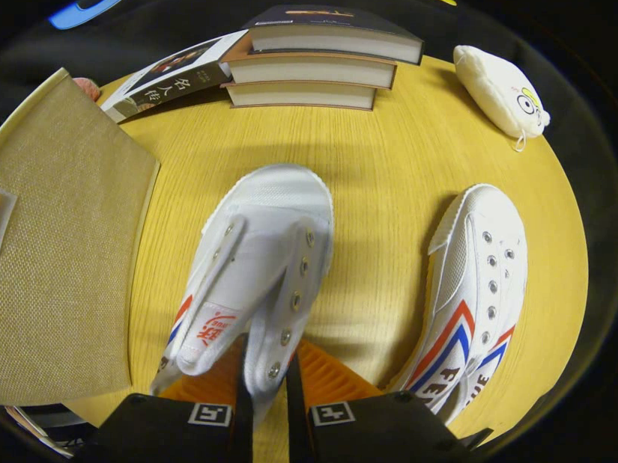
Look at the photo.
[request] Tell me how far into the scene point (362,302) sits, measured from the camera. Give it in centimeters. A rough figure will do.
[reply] 18 centimeters
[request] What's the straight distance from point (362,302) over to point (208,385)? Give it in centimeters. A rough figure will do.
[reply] 13 centimeters
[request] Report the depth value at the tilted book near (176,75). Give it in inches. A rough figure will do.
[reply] 8 inches
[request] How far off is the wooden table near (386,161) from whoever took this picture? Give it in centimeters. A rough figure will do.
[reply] 22 centimeters
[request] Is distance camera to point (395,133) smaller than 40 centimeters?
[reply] yep
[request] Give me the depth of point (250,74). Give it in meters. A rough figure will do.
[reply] 0.20 meters
